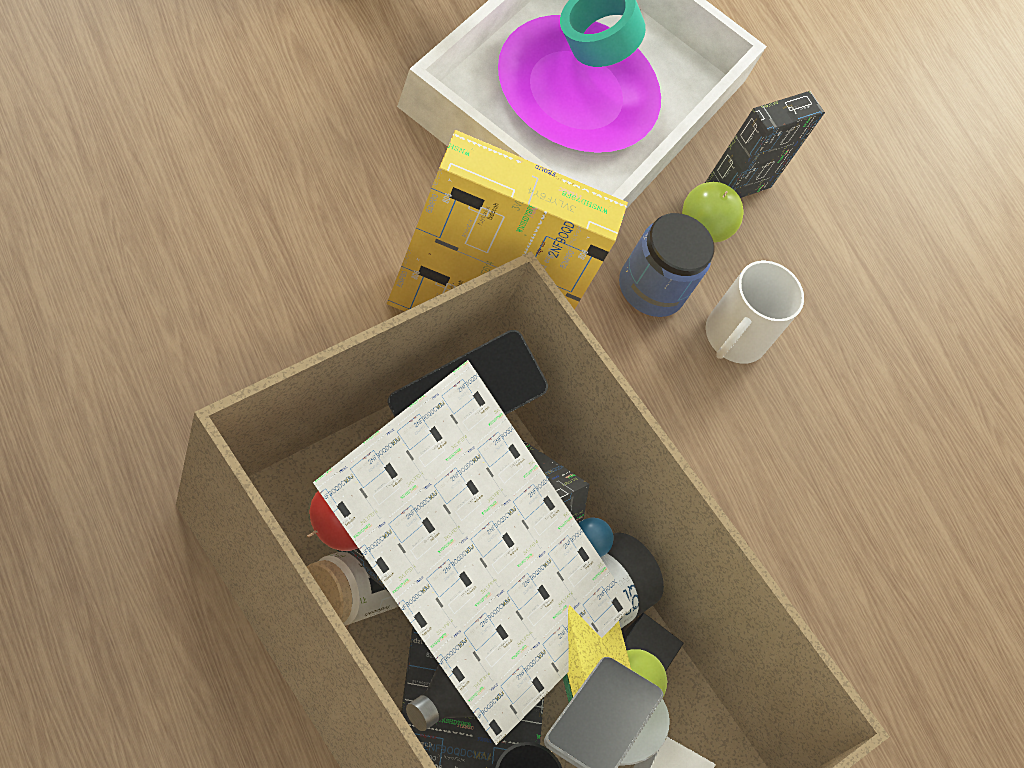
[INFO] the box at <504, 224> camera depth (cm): 161
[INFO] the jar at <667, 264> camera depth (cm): 180
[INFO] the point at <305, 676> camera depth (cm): 150
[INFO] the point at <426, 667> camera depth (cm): 159
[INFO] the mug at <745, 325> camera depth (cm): 181
